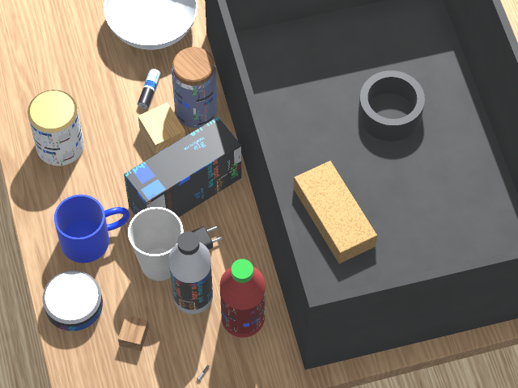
the jar span across (m): 0.06
real length of the box seen at <186, 170> (m): 0.19
camera-to-box seen at <186, 170> distance (m): 2.24
